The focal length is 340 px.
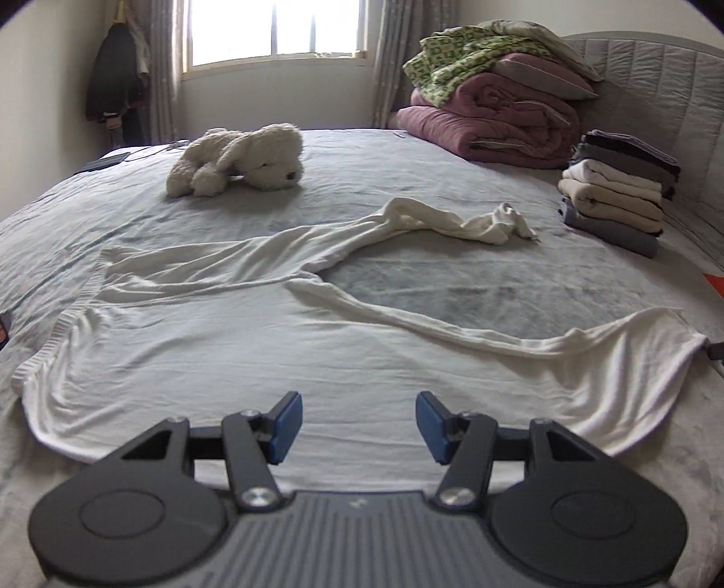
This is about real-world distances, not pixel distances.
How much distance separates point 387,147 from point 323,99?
156.9 cm

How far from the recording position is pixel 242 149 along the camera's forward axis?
0.492 metres

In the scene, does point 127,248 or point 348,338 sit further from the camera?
point 127,248

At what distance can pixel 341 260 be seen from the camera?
0.329 metres

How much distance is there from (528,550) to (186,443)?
8.2cm

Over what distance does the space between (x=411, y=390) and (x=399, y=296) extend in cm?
11.0

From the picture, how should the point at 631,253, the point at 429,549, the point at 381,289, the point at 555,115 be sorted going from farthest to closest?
the point at 555,115 > the point at 631,253 > the point at 381,289 > the point at 429,549

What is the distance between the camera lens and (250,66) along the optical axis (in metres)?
1.866

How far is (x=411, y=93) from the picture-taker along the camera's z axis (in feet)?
6.651

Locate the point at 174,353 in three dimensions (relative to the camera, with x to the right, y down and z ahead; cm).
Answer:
(-12.7, 2.4, 20.9)

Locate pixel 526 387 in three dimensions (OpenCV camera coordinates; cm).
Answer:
(11.3, 4.6, 20.5)

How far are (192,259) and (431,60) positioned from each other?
3.944 feet

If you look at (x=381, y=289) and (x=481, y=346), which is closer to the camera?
(x=481, y=346)

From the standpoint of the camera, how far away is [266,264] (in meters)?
0.302

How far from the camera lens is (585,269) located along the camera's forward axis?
35.8cm

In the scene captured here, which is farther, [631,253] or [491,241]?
[631,253]

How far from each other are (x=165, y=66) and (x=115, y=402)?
8.554 feet

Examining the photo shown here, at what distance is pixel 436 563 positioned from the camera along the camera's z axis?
0.140 ft

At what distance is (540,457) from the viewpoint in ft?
0.226

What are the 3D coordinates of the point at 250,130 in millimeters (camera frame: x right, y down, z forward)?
(-799, -1399, 2148)

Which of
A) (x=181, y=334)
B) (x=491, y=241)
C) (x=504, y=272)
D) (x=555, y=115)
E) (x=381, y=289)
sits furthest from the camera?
(x=555, y=115)

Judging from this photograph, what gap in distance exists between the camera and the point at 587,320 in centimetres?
26.6

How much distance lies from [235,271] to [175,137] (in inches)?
95.18
